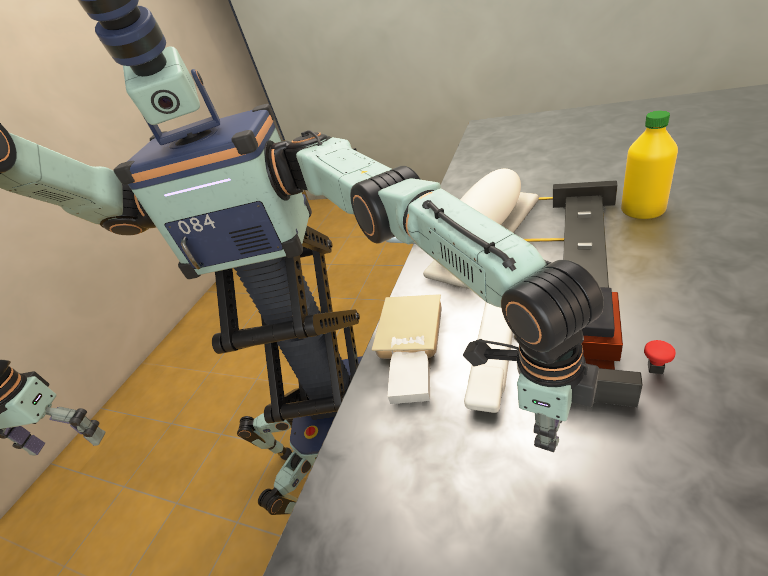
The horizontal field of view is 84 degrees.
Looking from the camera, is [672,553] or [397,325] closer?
[672,553]

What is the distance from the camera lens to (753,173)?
987 mm

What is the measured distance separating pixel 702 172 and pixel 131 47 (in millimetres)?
1236

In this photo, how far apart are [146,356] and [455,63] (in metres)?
2.441

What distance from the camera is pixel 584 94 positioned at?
7.760ft

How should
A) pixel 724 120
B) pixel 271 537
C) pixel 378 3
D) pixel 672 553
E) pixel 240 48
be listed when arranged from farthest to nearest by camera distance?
pixel 240 48
pixel 378 3
pixel 271 537
pixel 724 120
pixel 672 553

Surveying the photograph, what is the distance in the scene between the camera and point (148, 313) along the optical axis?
240.7 cm

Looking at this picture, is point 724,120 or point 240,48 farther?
point 240,48

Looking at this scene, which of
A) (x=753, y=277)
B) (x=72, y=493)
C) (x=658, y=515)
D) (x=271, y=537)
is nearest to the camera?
(x=658, y=515)

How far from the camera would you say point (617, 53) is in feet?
7.202

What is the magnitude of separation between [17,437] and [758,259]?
1.327 meters

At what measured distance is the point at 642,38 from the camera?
2.123m

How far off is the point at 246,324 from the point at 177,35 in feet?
5.802

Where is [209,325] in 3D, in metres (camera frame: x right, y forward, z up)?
(-1.026, 2.499, -0.221)

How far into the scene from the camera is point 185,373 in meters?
2.225

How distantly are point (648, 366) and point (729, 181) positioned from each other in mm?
621

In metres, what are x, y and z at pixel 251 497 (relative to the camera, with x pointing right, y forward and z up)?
(-0.499, 1.600, -0.789)

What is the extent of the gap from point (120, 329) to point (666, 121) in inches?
97.62

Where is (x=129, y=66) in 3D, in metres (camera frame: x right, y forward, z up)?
(-0.450, 0.752, 0.392)

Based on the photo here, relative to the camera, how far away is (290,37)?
8.761ft

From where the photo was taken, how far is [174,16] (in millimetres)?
2503

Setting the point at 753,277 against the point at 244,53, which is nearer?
the point at 753,277

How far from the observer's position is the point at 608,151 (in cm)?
122.4
